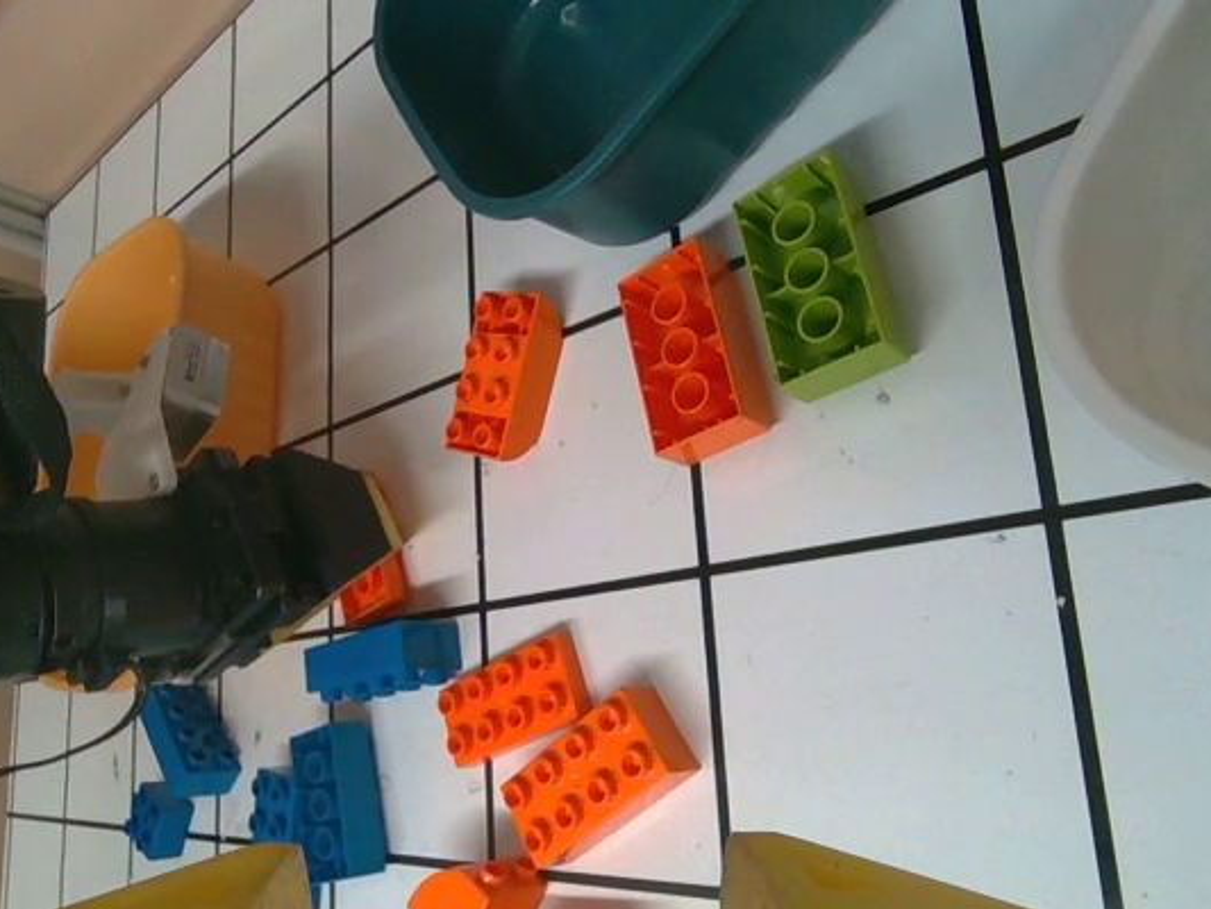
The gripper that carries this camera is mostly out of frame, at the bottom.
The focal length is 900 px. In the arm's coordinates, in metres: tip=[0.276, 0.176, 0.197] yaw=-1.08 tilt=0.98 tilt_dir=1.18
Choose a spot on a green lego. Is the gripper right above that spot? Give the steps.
Green lego: at (828, 312)
Going straight down, the gripper lands at: (1019, 809)
Gap right in the image ≈ -0.024 m
Gap up in the image ≈ 0.138 m
Image right, in the arm's axes = (cos(yaw), sin(yaw)) = (cos(-1.08), sin(-1.08)) = (0.471, -0.882)
Image up, in the arm's axes = (-sin(yaw), cos(yaw)) = (0.882, 0.471)
Move = gap right * image right + gap up * image up = -0.024 * (0.471, -0.882) + 0.138 * (0.882, 0.471) = (0.110, 0.086) m
New position = tip + move = (0.276, 0.176) + (0.110, 0.086) = (0.386, 0.262) m
Length of the move = sqrt(0.110^2 + 0.086^2) = 0.140 m
Lined up (within 0.02 m)? 0.140 >= 0.02, so no
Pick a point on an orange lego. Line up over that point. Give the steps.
Orange lego: at (698, 357)
Going straight down, the gripper lands at: (1019, 809)
Gap right in the image ≈ -0.065 m
Gap up in the image ≈ 0.136 m
Image right, in the arm's axes = (cos(yaw), sin(yaw)) = (cos(-1.08), sin(-1.08)) = (0.471, -0.882)
Image up, in the arm's axes = (-sin(yaw), cos(yaw)) = (0.882, 0.471)
Move = gap right * image right + gap up * image up = -0.065 * (0.471, -0.882) + 0.136 * (0.882, 0.471) = (0.089, 0.121) m
New position = tip + move = (0.276, 0.176) + (0.089, 0.121) = (0.365, 0.297) m
Length of the move = sqrt(0.089^2 + 0.121^2) = 0.150 m
Lined up before the move (within 0.02 m)? 0.150 >= 0.02, so no
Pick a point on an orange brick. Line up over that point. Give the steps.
Orange brick: at (621, 755)
Going straight down, the gripper lands at: (1019, 809)
Gap right in the image ≈ -0.102 m
Gap up in the image ≈ 0.016 m
Image right, in the arm's axes = (cos(yaw), sin(yaw)) = (cos(-1.08), sin(-1.08)) = (0.471, -0.882)
Image up, in the arm's axes = (-sin(yaw), cos(yaw)) = (0.882, 0.471)
Move = gap right * image right + gap up * image up = -0.102 * (0.471, -0.882) + 0.016 * (0.882, 0.471) = (-0.034, 0.097) m
New position = tip + move = (0.276, 0.176) + (-0.034, 0.097) = (0.242, 0.273) m
Length of the move = sqrt((-0.034)^2 + 0.097^2) = 0.103 m
Lined up before the move (within 0.02 m)? 0.103 >= 0.02, so no
